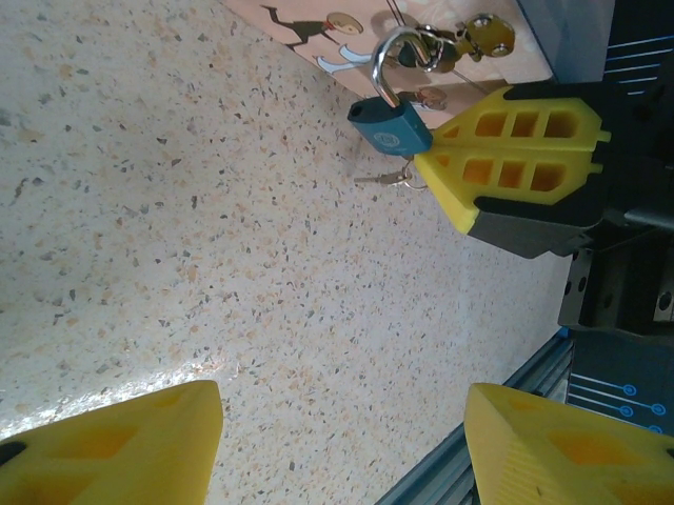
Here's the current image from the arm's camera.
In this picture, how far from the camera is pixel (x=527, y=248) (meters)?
approximately 0.163 m
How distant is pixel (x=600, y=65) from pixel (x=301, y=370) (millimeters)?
approximately 201 mm
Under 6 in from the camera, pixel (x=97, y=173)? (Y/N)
Y
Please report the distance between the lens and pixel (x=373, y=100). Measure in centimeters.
approximately 14.9 cm
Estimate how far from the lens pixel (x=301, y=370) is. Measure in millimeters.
approximately 189 mm
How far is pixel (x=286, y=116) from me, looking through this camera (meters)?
approximately 0.165 m
